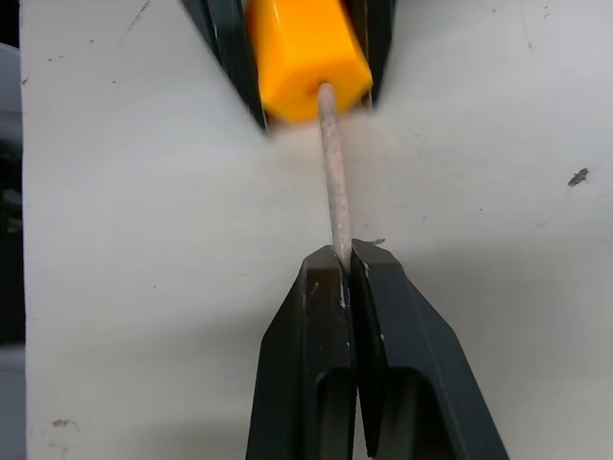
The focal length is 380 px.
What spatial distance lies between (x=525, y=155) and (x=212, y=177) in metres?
0.09

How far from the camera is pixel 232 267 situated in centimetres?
10.5

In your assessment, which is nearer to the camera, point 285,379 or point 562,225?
point 285,379

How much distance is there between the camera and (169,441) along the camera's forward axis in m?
0.09

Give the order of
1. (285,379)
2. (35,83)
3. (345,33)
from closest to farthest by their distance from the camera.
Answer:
(285,379)
(345,33)
(35,83)

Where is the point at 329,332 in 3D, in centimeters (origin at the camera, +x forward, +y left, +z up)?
(6.3, -0.4, -1.8)

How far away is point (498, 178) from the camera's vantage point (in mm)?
106

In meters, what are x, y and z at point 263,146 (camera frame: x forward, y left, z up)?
(0.113, 0.013, 0.024)

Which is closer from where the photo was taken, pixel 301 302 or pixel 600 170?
pixel 301 302

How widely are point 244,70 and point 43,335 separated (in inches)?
3.69

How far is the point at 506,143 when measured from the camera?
4.25 inches

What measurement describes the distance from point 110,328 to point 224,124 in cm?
6.8

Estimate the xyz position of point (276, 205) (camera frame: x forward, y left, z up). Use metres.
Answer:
(0.108, 0.009, 0.006)

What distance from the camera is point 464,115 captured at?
0.11m

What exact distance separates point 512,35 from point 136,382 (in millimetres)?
153

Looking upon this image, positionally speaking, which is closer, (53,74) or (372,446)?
(372,446)

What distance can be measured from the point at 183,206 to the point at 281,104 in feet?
0.14

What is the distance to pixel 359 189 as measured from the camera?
0.349ft

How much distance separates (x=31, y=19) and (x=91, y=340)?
12.1cm

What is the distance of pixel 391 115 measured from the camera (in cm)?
11.2

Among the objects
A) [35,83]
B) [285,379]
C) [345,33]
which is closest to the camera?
[285,379]

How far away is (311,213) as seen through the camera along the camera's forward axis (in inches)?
4.19

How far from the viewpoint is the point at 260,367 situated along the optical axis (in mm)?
64
